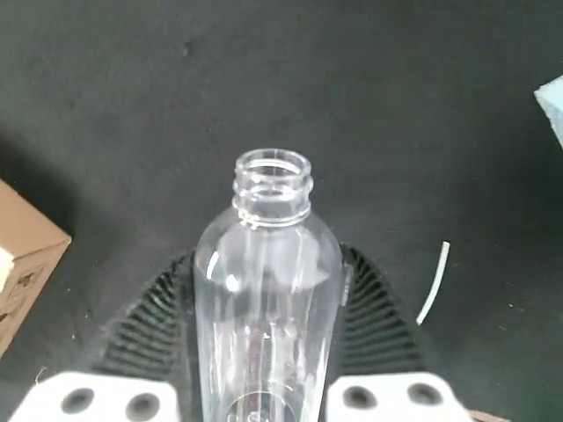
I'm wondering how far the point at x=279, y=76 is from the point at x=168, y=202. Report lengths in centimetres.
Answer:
About 10.7 cm, straight-line.
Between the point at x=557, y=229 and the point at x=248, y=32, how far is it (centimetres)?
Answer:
roughly 20.8 cm
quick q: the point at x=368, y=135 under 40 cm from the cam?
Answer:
yes
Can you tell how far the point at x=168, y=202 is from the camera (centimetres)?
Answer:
Approximately 26.2 cm.
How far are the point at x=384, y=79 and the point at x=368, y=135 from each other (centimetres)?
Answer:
My estimate is 3.2 cm.
